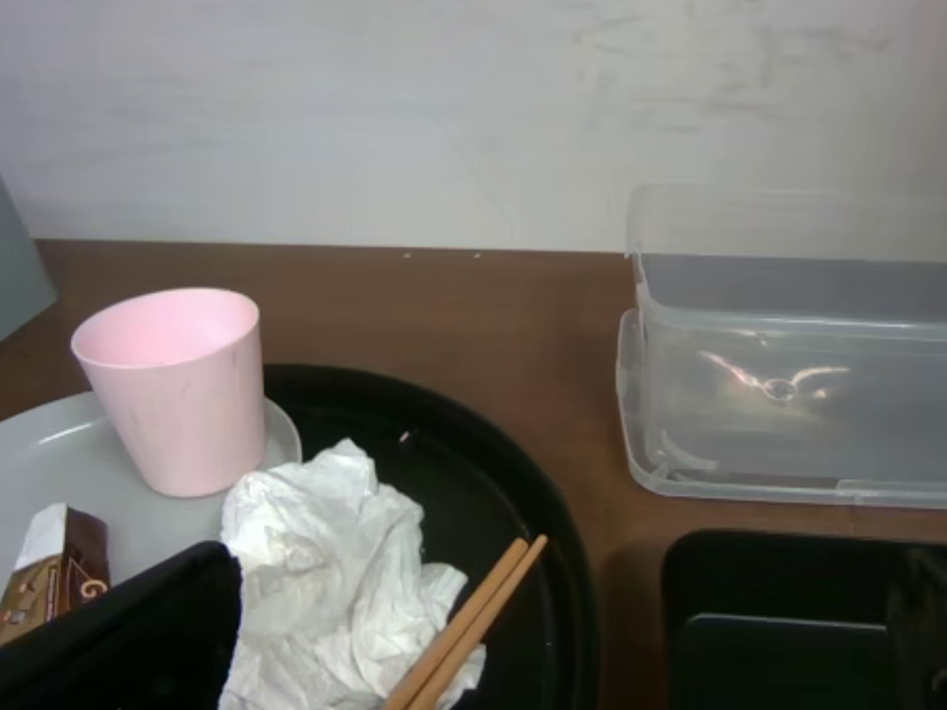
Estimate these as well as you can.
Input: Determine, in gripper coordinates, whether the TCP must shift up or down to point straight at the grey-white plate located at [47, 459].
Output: down
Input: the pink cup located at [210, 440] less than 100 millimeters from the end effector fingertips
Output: no
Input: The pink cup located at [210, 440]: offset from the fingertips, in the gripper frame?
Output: left 163 millimeters / down 106 millimeters / forward 191 millimeters
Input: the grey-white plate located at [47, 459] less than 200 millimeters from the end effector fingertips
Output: no
